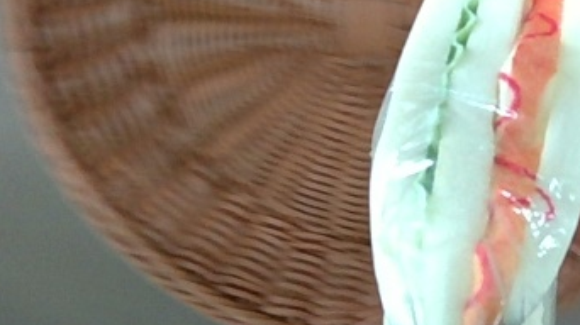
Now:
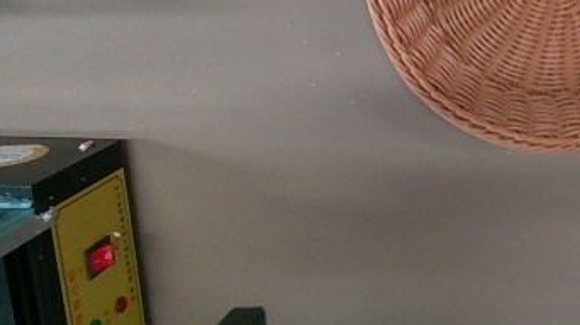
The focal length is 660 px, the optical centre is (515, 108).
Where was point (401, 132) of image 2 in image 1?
[50, 182]
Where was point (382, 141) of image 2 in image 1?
[16, 183]
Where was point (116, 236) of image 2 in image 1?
out of view
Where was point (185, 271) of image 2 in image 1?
out of view
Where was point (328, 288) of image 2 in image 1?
out of view
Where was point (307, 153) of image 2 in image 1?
out of view
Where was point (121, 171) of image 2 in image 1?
out of view
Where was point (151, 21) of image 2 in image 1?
out of view
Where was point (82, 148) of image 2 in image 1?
out of view
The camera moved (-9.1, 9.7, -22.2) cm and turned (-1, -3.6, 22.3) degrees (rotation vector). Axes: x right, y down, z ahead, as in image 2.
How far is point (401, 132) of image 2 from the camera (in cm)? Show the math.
Match in image 1: (50, 182)
Lens distortion: small
Without the rotation = (50, 182) rotated by (1, 3.6, -22.3) degrees = (167, 324)
Parallax in x = 167 - 401 = -234 px
Pixels from centre = 167 - 515 = -348 px
Depth = (focal length * move right - pixels from centre * move ahead) / parallax = (660 * (-9.1) - (-348) * (-22.2)) / (-234) = (-6006 - 7725.6) / (-234) = -13731.6 / (-234) = 58.7 cm
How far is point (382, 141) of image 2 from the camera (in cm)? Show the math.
Match in image 1: (16, 183)
Lens distortion: small
Without the rotation = (16, 183) rotated by (1, 3.6, -22.3) degrees = (139, 336)
Parallax in x = 139 - 382 = -243 px
Pixels from centre = 139 - 515 = -376 px
Depth = (focal length * move right - pixels from centre * move ahead) / parallax = (660 * (-9.1) - (-376) * (-22.2)) / (-243) = (-6006 - 8347.2) / (-243) = -14353.2 / (-243) = 59.1 cm
